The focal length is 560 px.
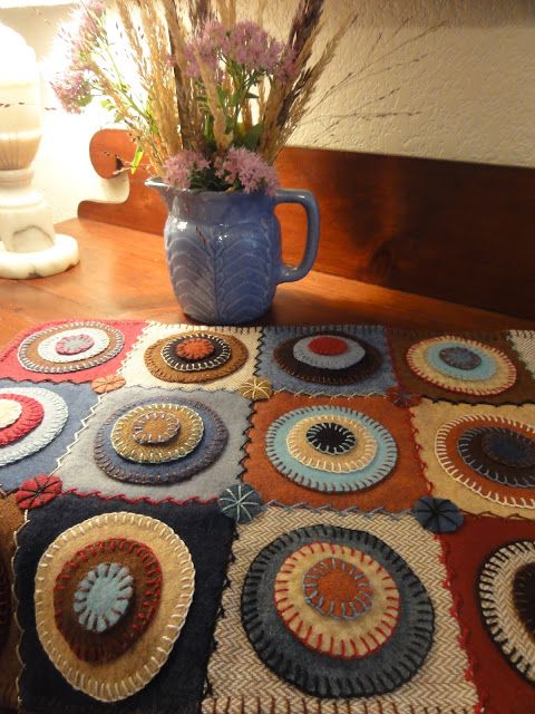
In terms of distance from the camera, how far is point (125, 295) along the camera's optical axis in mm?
810

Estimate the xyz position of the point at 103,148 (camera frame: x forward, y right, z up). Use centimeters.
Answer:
(104, -31, 39)

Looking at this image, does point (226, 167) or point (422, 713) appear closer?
point (422, 713)

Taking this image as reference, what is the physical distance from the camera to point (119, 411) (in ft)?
1.77

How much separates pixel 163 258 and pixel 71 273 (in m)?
0.15

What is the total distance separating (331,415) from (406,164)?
0.42 meters

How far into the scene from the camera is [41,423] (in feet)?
1.71

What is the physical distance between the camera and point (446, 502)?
43 centimetres

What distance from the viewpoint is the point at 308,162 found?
83cm

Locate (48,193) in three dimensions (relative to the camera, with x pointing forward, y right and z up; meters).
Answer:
(1.32, -0.52, 0.39)

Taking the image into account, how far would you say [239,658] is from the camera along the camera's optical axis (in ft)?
1.10

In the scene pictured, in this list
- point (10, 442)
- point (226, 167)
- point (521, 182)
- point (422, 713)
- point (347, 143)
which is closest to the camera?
point (422, 713)

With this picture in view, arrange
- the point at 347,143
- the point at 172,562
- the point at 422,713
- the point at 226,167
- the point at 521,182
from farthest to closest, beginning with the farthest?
1. the point at 347,143
2. the point at 521,182
3. the point at 226,167
4. the point at 172,562
5. the point at 422,713

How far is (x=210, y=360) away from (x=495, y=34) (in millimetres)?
528

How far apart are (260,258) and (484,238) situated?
308 millimetres

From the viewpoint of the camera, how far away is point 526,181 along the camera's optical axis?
694 millimetres

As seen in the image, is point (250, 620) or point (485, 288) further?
point (485, 288)

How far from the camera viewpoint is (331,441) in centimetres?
49

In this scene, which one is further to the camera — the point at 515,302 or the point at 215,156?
the point at 515,302

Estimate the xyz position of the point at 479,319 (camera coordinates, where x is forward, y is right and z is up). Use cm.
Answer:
(74, 28, 5)

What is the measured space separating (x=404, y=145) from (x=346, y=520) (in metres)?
0.57

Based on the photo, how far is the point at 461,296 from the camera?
78cm
